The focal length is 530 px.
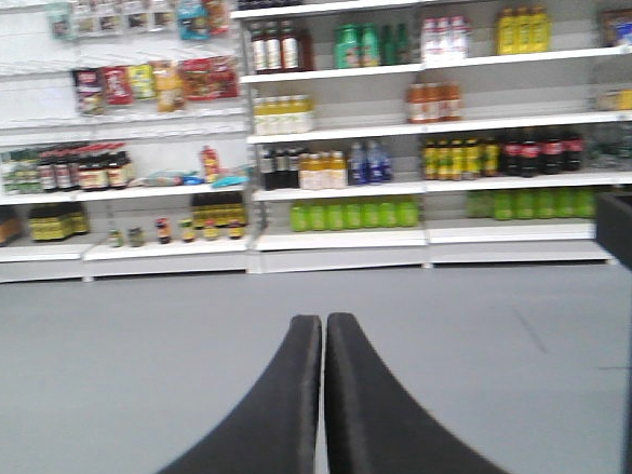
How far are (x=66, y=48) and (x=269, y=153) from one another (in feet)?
4.11

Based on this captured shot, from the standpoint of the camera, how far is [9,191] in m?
2.95

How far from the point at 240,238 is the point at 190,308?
1.835 ft

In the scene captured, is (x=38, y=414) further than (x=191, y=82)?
No

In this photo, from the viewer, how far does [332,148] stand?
2.88 metres

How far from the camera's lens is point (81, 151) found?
9.406 ft

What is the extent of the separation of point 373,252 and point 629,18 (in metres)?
1.64

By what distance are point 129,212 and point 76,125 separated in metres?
0.56

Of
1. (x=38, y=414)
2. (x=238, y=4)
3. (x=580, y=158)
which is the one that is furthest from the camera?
(x=580, y=158)

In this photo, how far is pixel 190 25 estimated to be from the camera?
277.3 centimetres

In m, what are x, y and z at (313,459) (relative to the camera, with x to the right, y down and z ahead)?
(0.000, 0.029, 0.071)

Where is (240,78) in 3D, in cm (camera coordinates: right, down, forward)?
(-37.6, -79.2, 264.2)

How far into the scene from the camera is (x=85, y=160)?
280.6 centimetres

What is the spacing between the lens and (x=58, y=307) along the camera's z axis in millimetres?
2577

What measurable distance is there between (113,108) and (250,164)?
2.634 feet

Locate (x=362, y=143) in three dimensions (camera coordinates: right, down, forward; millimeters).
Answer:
(243, -492, 2773)

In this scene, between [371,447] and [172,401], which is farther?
[172,401]

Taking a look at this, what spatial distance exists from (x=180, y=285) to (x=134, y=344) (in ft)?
1.96

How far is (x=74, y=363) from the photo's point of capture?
2.06m

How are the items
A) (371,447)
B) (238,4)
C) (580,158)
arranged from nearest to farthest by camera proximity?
(371,447) → (238,4) → (580,158)

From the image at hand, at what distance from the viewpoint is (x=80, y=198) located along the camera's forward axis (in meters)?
2.79

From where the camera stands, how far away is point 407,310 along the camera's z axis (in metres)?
2.26
